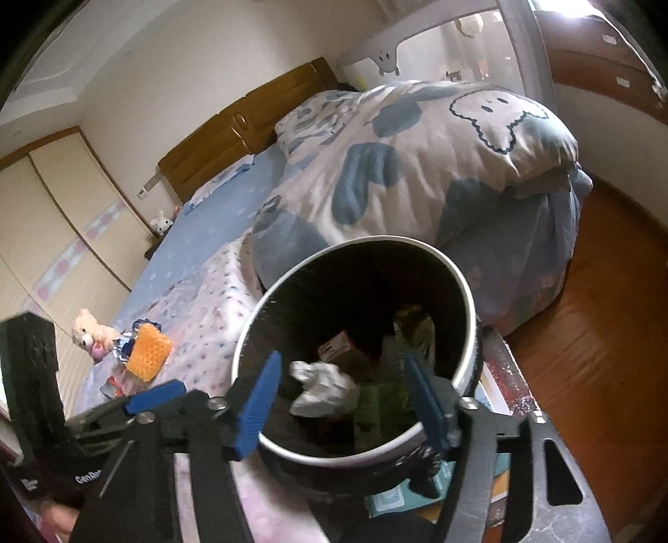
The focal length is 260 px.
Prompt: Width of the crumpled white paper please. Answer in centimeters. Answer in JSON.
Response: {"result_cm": 5.5}

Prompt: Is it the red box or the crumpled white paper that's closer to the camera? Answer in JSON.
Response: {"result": "crumpled white paper"}

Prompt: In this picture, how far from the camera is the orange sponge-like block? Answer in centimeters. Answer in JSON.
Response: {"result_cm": 27.9}

